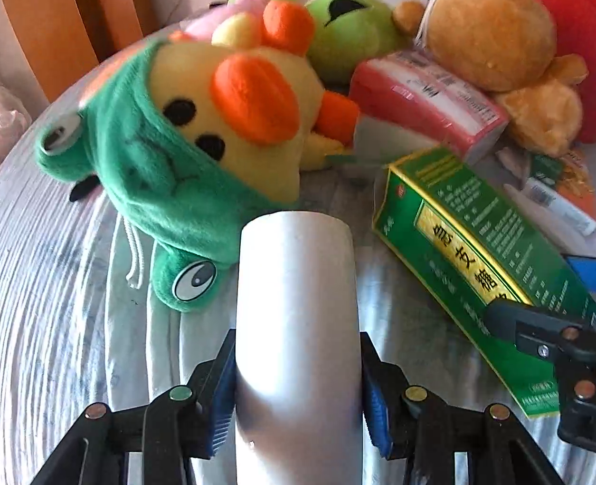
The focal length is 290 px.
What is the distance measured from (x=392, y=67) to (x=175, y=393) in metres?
0.289

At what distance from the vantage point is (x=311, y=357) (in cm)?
8.0

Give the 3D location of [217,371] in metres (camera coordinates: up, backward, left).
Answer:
(-0.039, -0.081, 0.025)

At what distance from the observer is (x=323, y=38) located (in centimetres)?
24.7

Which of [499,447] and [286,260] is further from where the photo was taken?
[286,260]

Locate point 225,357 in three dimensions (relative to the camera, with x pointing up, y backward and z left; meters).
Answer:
(-0.037, -0.088, 0.024)

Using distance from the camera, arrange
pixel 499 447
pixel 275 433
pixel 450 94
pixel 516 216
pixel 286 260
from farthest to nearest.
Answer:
pixel 450 94 → pixel 516 216 → pixel 286 260 → pixel 275 433 → pixel 499 447

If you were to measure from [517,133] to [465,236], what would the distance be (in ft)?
0.696

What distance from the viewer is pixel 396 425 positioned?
0.061 metres

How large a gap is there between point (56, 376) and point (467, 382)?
0.891 ft

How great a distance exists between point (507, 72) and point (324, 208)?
0.234 metres

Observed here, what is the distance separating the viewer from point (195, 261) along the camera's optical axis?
0.150m

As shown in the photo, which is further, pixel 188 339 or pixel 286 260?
pixel 188 339

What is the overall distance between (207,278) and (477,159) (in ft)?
0.802

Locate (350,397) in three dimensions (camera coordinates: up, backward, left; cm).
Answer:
(-4.7, -7.9, -1.6)

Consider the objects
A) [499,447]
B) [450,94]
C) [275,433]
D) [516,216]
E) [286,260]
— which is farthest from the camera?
[450,94]

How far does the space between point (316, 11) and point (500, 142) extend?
9.47 inches

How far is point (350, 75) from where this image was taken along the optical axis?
27.3 centimetres

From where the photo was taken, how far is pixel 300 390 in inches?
2.96

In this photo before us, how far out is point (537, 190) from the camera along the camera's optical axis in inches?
8.24

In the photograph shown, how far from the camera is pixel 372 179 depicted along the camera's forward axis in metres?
0.212

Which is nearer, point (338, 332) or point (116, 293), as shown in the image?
point (338, 332)

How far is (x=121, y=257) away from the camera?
180 mm
